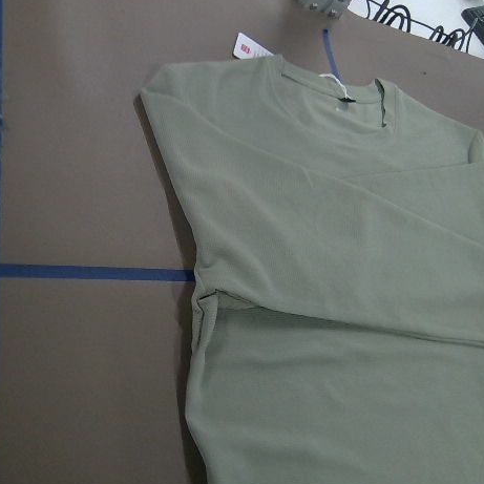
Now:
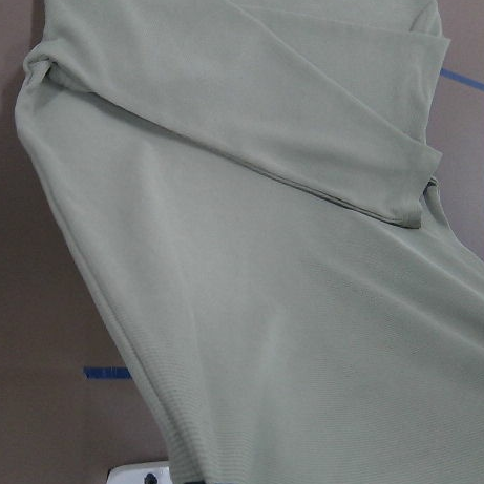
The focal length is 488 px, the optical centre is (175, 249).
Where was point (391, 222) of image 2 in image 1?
out of view
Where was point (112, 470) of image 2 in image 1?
out of view
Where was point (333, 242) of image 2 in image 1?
out of view
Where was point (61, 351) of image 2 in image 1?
out of view
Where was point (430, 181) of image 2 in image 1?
out of view
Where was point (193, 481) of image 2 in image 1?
out of view
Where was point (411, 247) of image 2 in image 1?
out of view
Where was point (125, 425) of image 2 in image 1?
out of view
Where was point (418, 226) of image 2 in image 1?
out of view
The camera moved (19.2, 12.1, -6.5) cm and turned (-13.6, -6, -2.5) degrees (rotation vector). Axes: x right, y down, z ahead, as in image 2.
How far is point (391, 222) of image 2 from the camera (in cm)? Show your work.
Same point in image 1: out of view, so can't triangulate
Depth: about 51.0 cm
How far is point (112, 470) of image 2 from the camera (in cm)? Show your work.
Same point in image 1: out of view, so can't triangulate
Depth: about 39.7 cm
